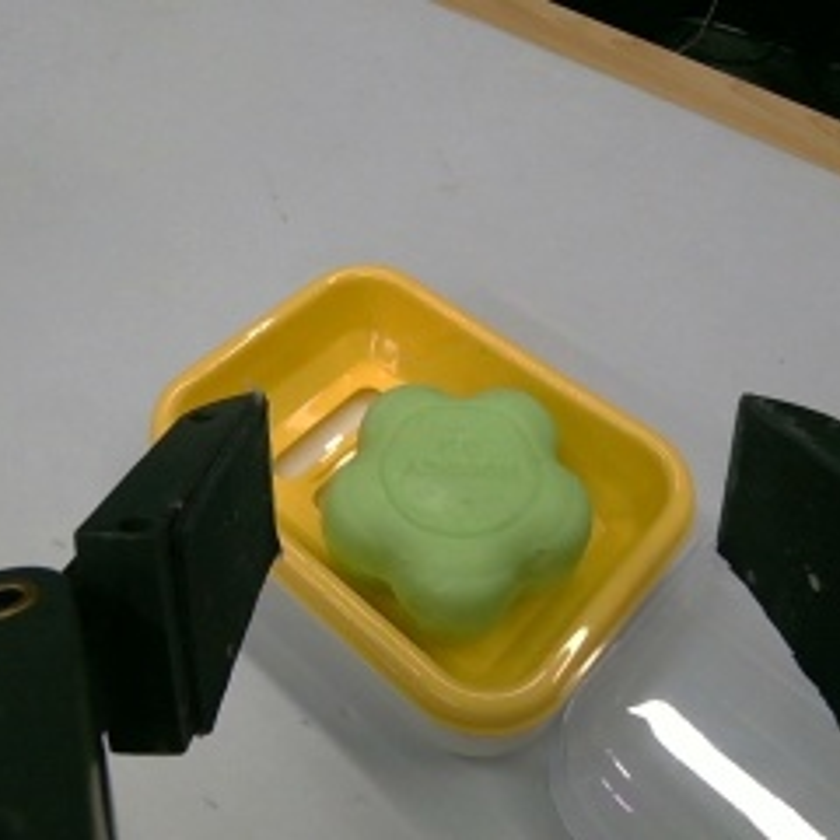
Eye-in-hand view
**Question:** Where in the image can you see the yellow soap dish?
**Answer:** (271,358)

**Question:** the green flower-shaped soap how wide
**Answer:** 62 mm

